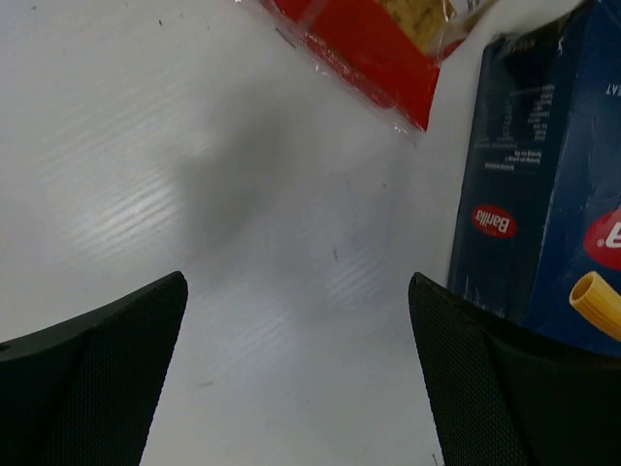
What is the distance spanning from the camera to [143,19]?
18.5cm

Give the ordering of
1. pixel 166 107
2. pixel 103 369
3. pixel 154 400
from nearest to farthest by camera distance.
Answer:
pixel 103 369 < pixel 154 400 < pixel 166 107

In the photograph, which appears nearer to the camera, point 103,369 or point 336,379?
point 103,369

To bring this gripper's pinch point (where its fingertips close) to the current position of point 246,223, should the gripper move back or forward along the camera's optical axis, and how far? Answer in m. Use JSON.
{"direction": "forward", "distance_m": 0.069}

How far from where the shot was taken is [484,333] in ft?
0.287

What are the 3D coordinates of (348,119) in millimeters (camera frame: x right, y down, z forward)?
(22, -66, 215)

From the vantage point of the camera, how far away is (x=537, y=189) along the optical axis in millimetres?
178

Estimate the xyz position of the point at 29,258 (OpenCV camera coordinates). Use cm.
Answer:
(-15.0, 1.2, 20.1)

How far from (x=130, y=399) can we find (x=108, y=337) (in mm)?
24

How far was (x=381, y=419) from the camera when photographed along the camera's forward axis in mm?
271

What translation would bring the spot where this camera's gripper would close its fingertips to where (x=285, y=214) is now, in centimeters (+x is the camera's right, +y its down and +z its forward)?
(-0.8, -3.0, 7.2)

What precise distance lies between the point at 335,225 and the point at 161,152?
0.343ft

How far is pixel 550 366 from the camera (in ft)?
0.205

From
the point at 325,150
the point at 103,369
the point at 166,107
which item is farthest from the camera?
the point at 325,150

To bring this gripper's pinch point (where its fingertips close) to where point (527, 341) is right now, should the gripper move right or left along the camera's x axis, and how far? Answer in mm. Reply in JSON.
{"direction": "right", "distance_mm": 53}

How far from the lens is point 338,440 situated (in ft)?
0.880

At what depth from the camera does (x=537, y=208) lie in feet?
0.584

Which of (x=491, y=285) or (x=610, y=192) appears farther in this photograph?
(x=491, y=285)

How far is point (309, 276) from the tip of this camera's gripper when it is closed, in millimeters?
85

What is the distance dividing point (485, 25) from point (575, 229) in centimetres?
12.5

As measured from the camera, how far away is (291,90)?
20.5cm

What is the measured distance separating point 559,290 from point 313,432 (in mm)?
180

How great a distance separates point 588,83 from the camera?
0.161 m

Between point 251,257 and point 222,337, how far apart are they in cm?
5.4

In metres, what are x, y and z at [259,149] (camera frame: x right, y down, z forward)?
(-0.028, -0.048, 0.210)

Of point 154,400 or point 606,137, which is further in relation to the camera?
point 606,137
